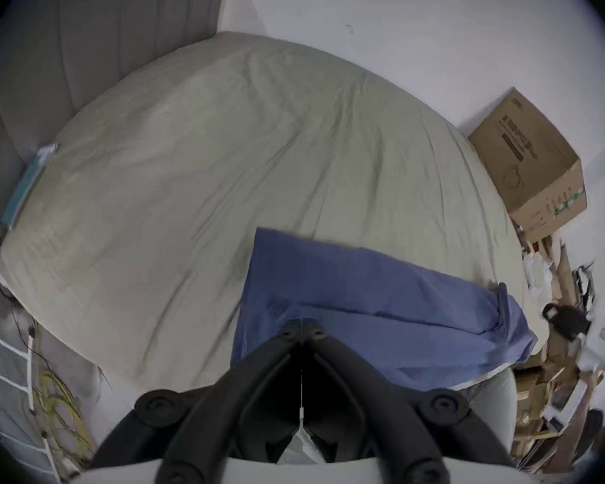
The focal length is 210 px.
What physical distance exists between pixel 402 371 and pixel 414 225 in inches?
8.67

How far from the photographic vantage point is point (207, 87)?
0.308 m

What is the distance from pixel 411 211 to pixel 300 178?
19.7 centimetres

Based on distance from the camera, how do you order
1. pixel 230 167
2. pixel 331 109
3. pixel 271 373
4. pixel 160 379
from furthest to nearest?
pixel 331 109
pixel 230 167
pixel 160 379
pixel 271 373

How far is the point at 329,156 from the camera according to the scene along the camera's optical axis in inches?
12.14

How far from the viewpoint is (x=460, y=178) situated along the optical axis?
0.488 m

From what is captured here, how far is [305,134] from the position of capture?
314 millimetres

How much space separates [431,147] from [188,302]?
672 millimetres

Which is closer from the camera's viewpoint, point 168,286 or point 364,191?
point 168,286

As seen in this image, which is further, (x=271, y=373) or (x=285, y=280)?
(x=285, y=280)

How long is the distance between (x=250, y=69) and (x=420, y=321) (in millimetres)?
619

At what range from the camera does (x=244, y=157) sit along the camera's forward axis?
254 mm

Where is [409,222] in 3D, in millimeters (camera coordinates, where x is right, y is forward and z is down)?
(172, 306, -31)

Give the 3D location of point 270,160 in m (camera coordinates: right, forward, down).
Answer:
(-0.043, 0.265, -0.110)

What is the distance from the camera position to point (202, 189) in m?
0.216

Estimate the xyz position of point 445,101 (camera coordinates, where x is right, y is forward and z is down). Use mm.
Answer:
(777, 771, -753)

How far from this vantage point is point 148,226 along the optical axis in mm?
179

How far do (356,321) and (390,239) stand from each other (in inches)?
5.02

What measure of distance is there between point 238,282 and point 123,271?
0.121 metres

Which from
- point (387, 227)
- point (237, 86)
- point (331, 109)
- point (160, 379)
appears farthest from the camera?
point (331, 109)

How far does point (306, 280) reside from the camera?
0.693 ft

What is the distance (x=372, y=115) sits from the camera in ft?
1.453

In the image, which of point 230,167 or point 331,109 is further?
point 331,109
